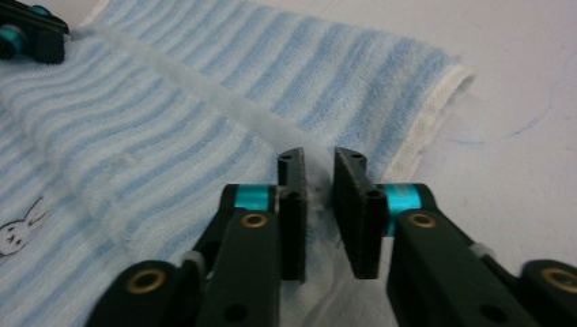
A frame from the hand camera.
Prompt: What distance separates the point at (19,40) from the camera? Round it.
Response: 19 cm

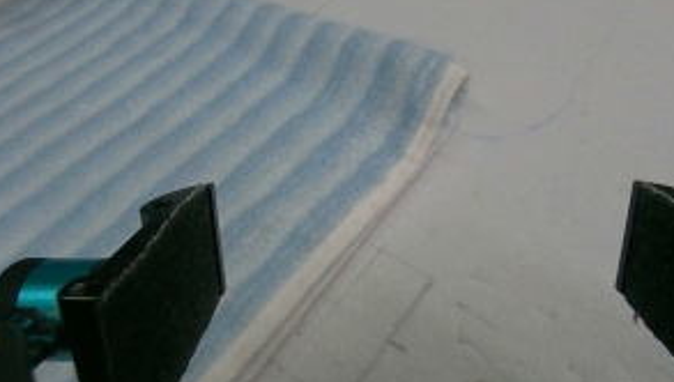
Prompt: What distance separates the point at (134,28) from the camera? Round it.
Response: 27 cm

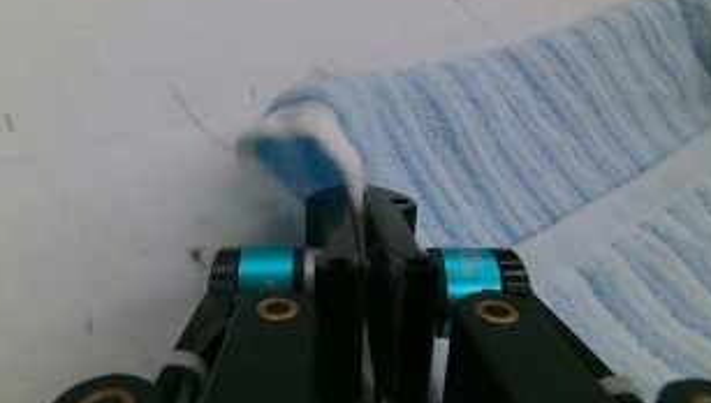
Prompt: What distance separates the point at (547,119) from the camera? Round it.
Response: 19 cm

